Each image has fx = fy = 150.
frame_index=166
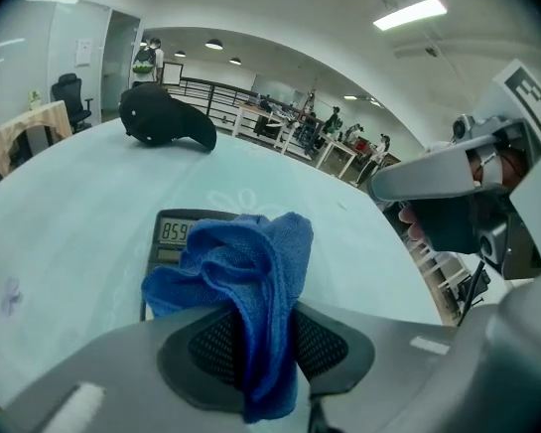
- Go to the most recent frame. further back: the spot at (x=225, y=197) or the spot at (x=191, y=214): The spot at (x=225, y=197).
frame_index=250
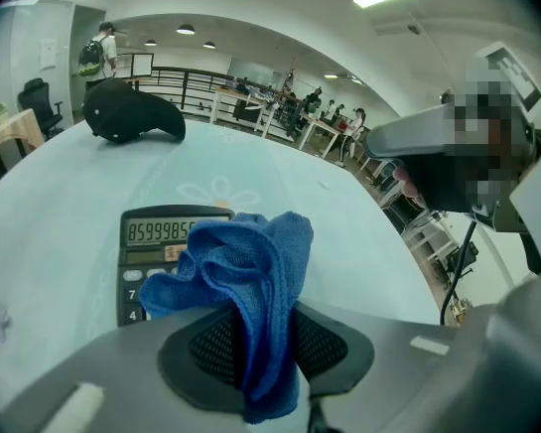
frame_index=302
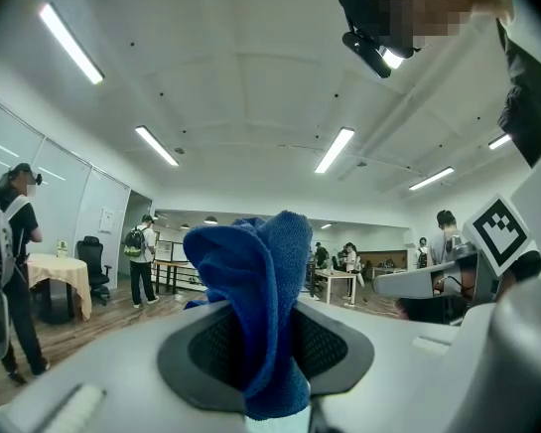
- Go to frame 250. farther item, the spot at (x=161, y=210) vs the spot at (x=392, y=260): The spot at (x=392, y=260).
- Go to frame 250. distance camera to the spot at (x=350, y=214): 38.1 cm.
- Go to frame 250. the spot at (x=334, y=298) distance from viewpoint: 18.4 cm.
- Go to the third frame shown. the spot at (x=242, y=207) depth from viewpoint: 395.1 cm.
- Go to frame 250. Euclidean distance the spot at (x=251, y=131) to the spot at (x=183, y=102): 169.8 cm.
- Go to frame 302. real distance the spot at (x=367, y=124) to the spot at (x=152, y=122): 445.4 cm.
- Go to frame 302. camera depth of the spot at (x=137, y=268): 200.7 cm.
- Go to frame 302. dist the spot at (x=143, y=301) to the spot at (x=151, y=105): 377.1 cm.
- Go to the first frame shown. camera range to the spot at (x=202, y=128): 29.5 cm.
